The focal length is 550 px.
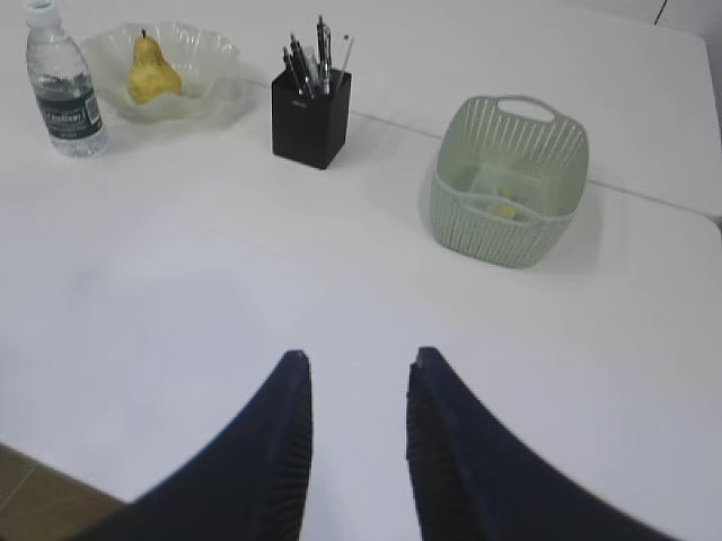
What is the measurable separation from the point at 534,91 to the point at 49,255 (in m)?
0.70

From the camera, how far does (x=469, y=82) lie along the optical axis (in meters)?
0.87

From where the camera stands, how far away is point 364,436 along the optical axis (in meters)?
0.46

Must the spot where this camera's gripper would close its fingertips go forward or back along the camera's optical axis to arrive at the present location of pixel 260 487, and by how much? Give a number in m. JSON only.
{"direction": "back", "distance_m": 0.051}

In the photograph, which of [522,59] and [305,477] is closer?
[305,477]

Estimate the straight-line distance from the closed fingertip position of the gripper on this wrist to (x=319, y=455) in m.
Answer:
0.35

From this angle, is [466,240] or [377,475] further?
[466,240]

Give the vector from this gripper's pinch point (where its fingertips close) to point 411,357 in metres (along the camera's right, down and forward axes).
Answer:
(0.045, 0.076, 0.393)

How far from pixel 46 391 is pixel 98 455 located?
77 millimetres

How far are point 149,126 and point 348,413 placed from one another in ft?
1.54

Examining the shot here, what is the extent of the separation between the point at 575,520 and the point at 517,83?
35.09 inches

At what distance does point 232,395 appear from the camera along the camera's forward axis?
47.3cm

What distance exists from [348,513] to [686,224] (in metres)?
0.53

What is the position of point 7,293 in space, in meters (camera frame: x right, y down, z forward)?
(-0.333, 0.042, 0.522)

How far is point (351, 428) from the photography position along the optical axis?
46.2 cm

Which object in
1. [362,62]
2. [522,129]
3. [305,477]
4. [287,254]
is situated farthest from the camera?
[362,62]

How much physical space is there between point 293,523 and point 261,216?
1.785 ft

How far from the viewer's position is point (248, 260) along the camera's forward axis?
577mm

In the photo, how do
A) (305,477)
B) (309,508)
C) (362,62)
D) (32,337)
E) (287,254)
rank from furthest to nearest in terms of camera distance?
(362,62) → (287,254) → (32,337) → (309,508) → (305,477)

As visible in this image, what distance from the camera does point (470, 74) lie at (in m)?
0.88

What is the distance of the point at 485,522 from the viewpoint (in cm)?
6.2

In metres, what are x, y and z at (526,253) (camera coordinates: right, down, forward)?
(0.169, 0.005, 0.578)

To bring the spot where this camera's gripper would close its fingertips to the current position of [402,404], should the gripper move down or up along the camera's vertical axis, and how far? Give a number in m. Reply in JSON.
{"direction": "down", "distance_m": 0.110}

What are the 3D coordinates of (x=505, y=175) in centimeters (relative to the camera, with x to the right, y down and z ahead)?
(18.1, -9.4, 70.6)

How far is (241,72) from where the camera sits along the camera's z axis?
2.723 feet

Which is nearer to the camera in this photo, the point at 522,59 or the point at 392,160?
the point at 392,160

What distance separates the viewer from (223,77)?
0.78 m
